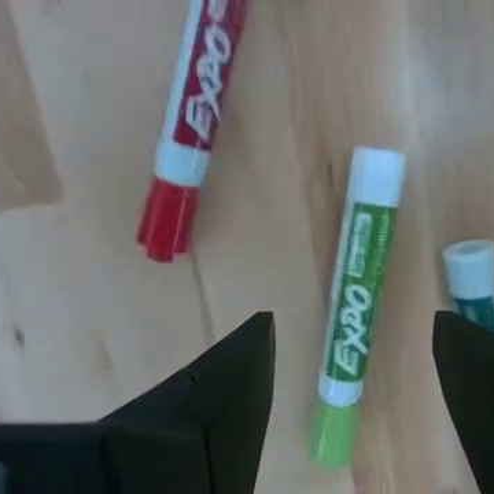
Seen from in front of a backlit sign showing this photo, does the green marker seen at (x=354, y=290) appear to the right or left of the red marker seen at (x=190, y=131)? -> right
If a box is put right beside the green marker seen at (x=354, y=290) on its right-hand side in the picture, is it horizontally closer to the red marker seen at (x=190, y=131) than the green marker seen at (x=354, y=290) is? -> no
